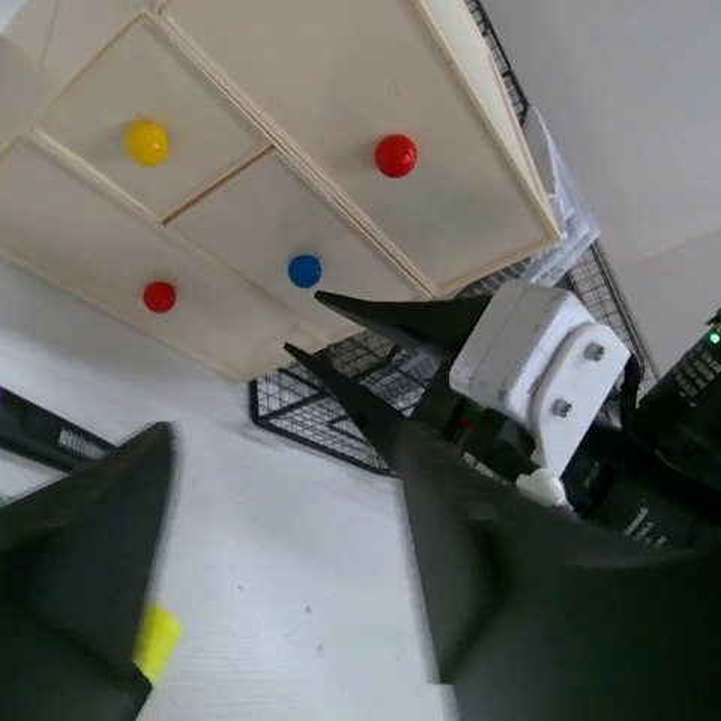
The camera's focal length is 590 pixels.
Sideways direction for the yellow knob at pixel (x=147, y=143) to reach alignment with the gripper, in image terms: right.
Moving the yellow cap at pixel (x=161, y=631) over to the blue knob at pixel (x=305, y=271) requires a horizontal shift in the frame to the right.
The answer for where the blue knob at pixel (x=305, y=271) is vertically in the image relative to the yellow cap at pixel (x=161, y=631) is up.
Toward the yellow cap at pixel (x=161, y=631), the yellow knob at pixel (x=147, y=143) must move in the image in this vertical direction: down.
